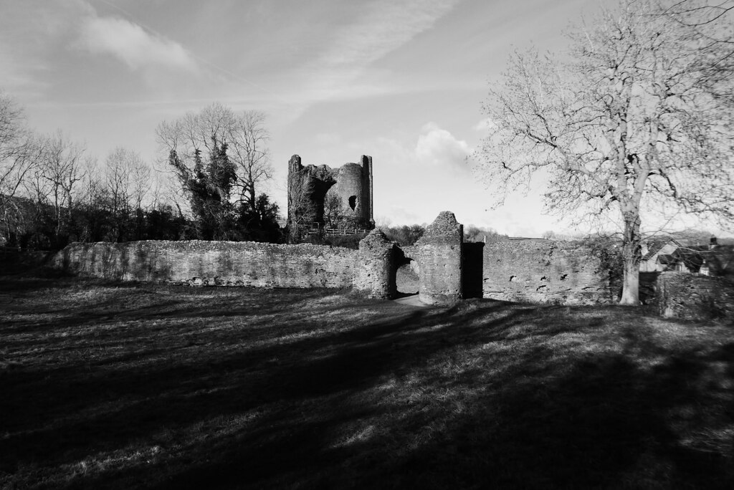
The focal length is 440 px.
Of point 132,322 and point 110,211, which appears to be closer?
point 132,322

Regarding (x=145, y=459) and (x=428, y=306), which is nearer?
(x=145, y=459)

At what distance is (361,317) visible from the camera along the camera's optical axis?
13680mm

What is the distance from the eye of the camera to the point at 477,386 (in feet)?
23.8

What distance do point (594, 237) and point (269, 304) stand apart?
12.1m

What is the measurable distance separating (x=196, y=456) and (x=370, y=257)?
41.2 feet

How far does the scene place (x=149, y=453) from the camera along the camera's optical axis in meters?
5.34

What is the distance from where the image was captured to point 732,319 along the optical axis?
11.3 meters

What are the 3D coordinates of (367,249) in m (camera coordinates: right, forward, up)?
(0.01, 17.73, -0.19)

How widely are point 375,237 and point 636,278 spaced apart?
9361 millimetres

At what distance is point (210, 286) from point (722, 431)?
19345mm

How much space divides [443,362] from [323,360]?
2442 mm

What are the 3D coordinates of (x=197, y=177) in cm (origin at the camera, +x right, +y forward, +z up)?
(-1129, 2956, 451)

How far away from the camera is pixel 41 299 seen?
16.6m

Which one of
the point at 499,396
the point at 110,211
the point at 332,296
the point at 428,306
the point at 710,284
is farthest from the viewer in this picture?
the point at 110,211

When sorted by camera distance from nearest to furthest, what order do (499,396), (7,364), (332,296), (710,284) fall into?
(499,396), (7,364), (710,284), (332,296)

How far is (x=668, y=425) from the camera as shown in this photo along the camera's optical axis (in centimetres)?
531

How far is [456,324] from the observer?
40.9 ft

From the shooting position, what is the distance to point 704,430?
514cm

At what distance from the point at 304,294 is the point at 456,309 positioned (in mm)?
7642

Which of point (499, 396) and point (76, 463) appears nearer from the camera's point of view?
point (76, 463)

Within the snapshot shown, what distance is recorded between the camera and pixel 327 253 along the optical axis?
20.9m

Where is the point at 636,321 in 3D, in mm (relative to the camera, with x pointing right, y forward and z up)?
(7008, 11555, -1988)
